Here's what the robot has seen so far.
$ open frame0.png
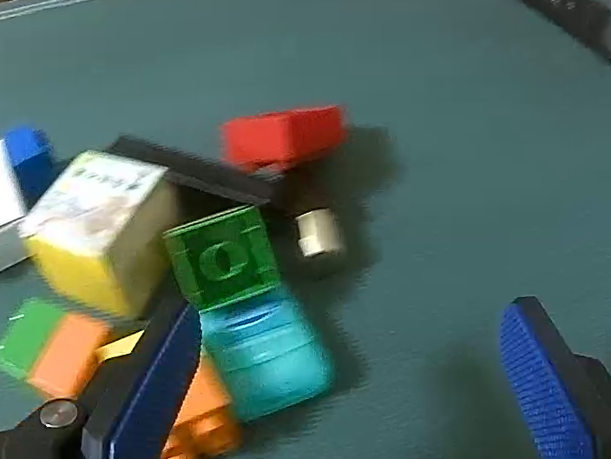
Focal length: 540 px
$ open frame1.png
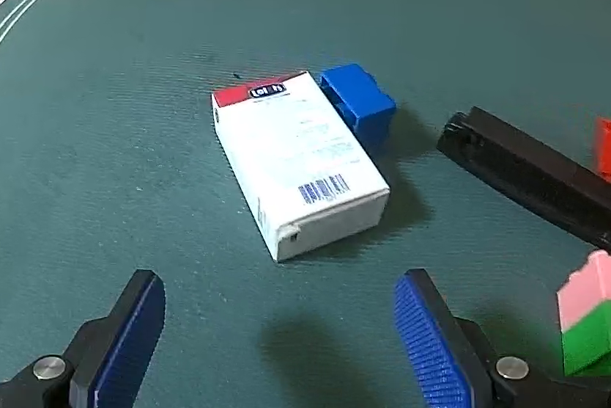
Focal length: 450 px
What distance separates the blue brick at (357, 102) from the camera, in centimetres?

Roughly 18.5 centimeters.

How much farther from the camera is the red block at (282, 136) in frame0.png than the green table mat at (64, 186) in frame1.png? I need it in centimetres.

3.1 centimeters.

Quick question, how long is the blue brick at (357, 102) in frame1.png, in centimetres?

Roughly 3.8 centimeters.

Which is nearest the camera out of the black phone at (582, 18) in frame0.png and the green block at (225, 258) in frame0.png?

The green block.

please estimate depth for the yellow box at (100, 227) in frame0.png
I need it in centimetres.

Roughly 18.7 centimeters.

